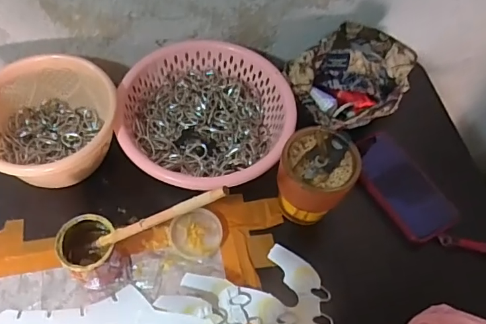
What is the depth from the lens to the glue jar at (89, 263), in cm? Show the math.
Opposite edges: (73, 217), (106, 287)
Physical size across the line of sight: about 8.7 cm
Apparent size = sqrt((106 - 73)^2 + (287 - 217)^2) = 77 px
Focal length: about 450 px
Distance = focal length * physical size / apparent size = 450 * 8.7 / 77 = 50.8 cm
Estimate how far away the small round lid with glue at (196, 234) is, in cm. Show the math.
Opposite edges: (168, 233), (223, 233)
Physical size across the line of sight: about 6.7 cm
Apparent size = 223 - 168 = 55 px
Distance = focal length * physical size / apparent size = 450 * 6.7 / 55 = 54.8 cm
